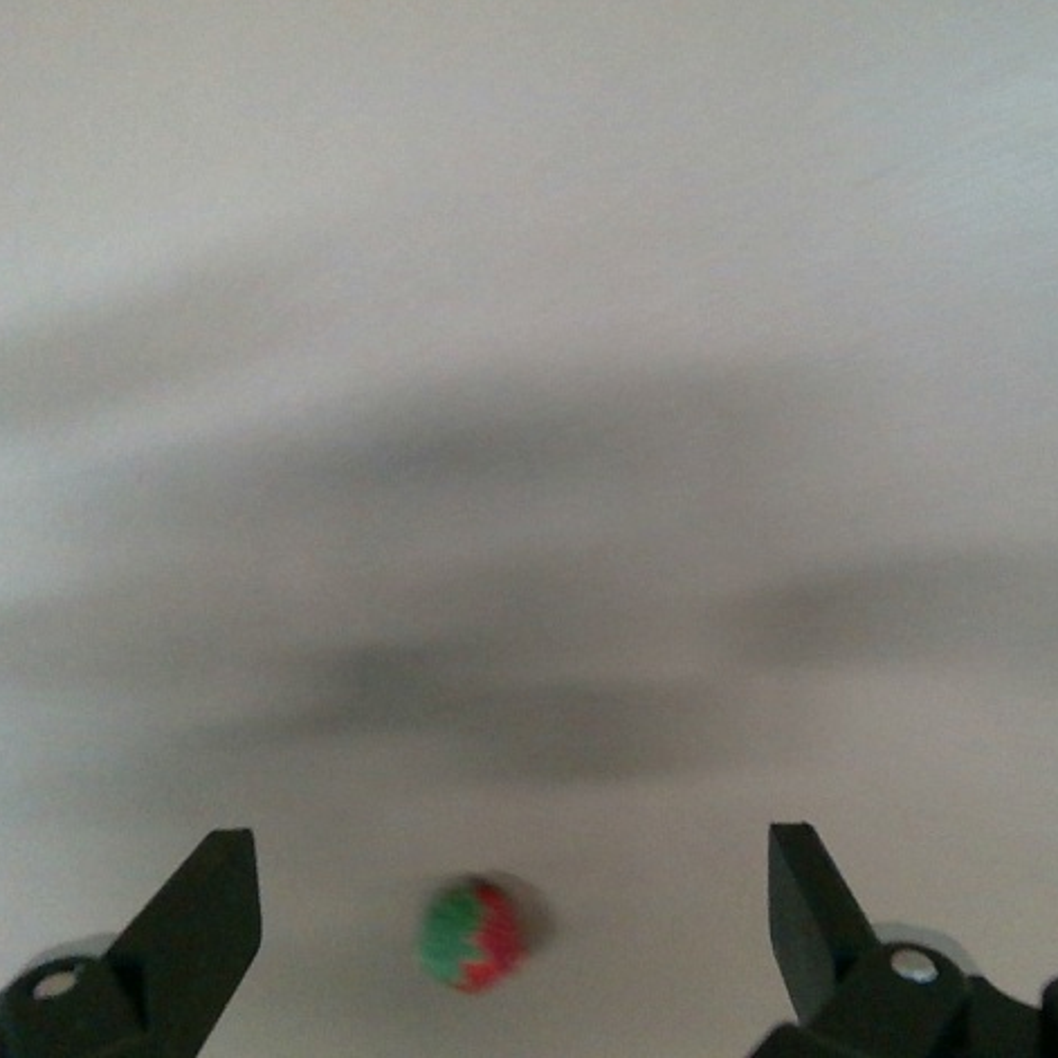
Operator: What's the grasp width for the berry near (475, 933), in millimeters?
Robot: 36
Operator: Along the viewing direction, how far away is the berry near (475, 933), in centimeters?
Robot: 27.4
